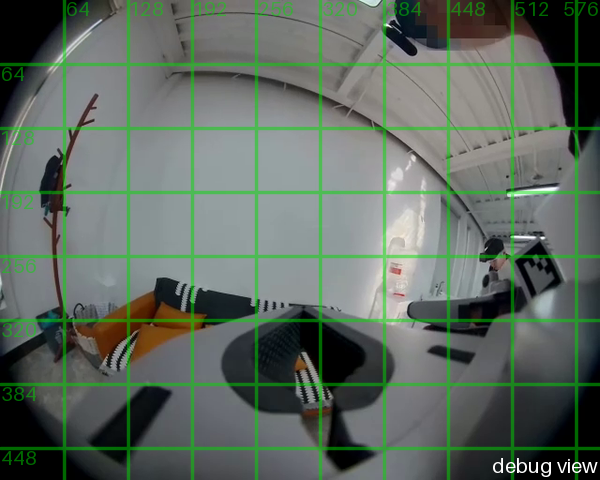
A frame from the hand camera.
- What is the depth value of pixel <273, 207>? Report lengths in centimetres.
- Close to 103.8 cm.
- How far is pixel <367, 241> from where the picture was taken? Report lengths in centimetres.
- The depth is 125.7 cm.
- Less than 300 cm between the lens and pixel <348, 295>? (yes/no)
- Yes
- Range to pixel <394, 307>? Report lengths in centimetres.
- Depth: 102.4 cm.
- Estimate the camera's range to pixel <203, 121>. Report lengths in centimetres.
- It's 85.2 cm away.
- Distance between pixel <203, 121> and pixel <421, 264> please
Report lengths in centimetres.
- About 282.5 cm, straight-line.
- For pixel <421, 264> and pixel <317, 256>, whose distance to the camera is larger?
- Looks like pixel <421, 264>.
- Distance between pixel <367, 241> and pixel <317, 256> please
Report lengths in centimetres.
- It comes to 53.2 cm.
